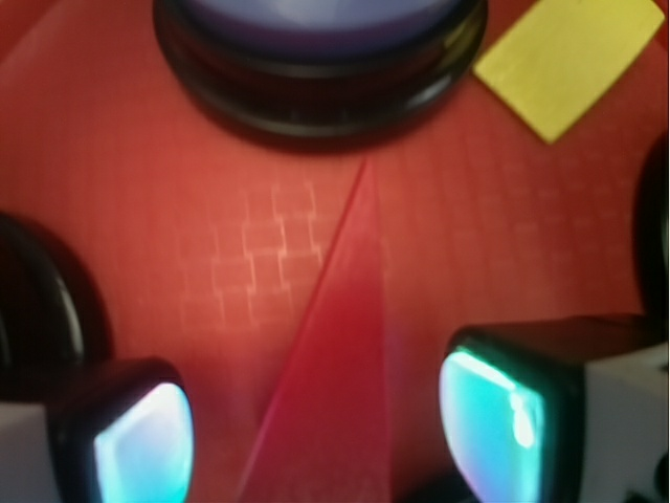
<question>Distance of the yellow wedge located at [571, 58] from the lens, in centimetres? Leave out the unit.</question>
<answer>8.4</answer>
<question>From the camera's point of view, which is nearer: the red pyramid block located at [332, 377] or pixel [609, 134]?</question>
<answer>red pyramid block located at [332, 377]</answer>
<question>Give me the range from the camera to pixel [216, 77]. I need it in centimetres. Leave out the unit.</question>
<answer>7.7</answer>
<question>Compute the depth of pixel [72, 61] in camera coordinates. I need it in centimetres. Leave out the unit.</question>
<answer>9.6</answer>
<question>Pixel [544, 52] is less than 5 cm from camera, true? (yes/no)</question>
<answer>no</answer>
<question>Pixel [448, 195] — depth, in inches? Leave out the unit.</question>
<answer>3.5</answer>
